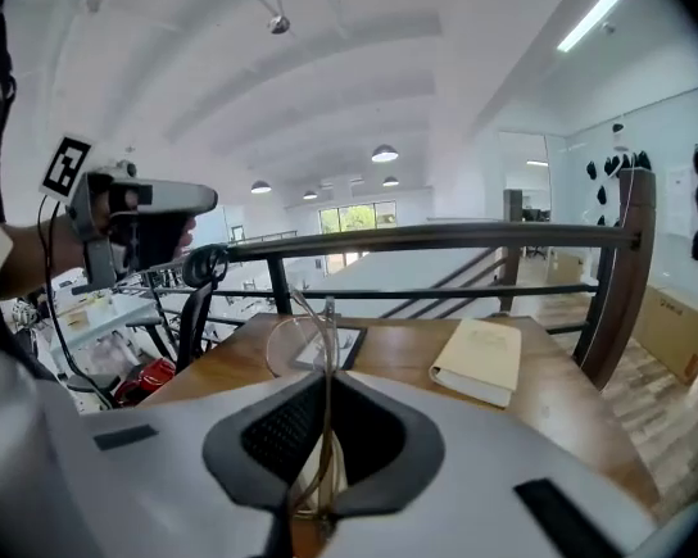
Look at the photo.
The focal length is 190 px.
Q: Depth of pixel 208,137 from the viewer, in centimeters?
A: 309.8 cm.
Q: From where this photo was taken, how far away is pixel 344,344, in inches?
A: 19.8 in.
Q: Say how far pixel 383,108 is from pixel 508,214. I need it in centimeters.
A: 355.0 cm.
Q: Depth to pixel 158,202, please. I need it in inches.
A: 4.4 in.
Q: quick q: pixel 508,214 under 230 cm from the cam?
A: Yes.
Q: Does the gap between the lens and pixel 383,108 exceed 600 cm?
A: No.
